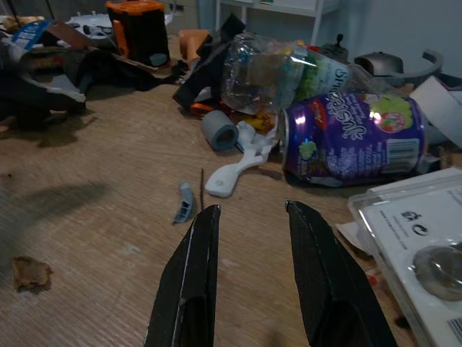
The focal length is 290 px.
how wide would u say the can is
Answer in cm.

10.2 centimetres

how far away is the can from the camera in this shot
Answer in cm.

21.5 centimetres

